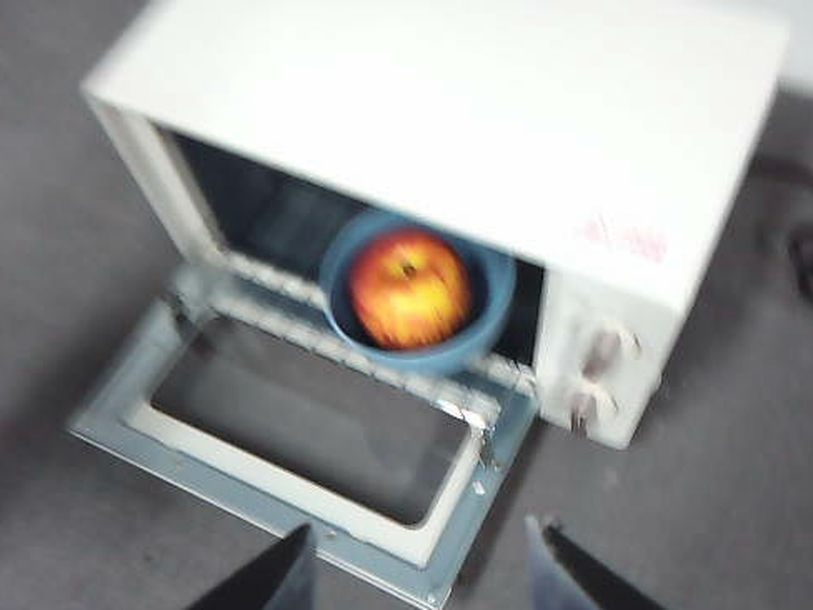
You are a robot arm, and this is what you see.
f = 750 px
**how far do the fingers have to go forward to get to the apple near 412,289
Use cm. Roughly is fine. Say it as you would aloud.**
thirty-two centimetres

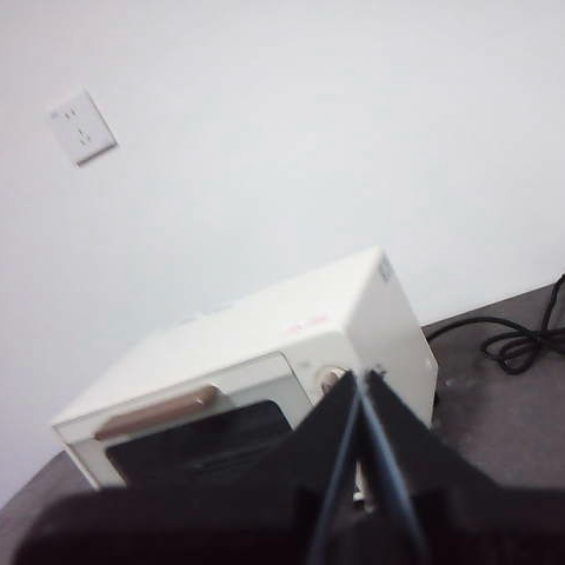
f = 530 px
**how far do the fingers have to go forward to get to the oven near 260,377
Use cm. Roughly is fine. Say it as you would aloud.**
thirty centimetres

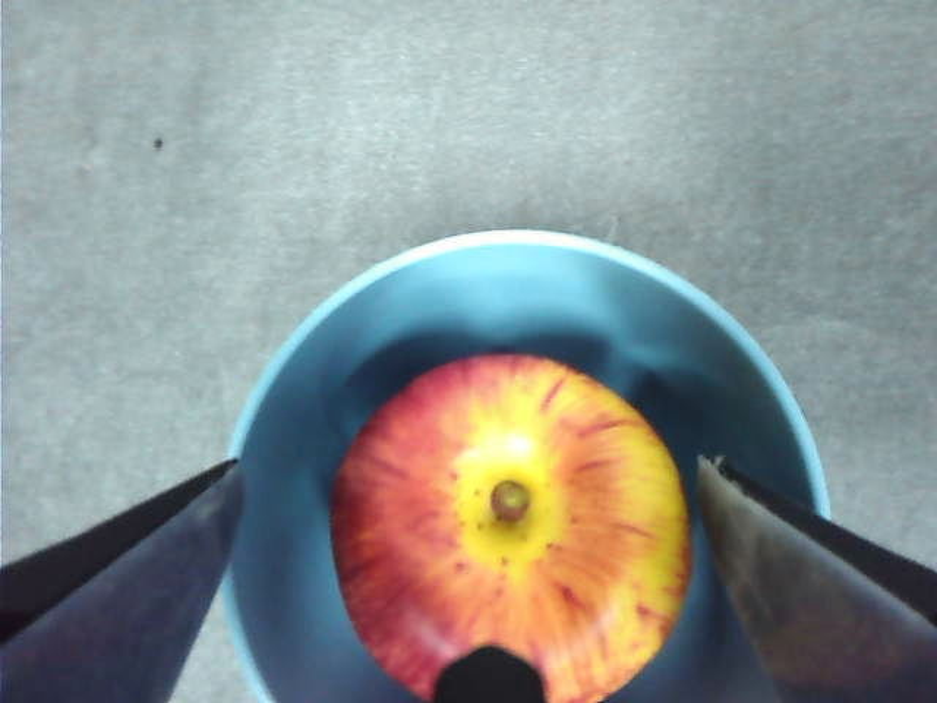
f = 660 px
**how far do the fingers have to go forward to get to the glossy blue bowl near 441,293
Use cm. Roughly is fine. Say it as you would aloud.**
four centimetres

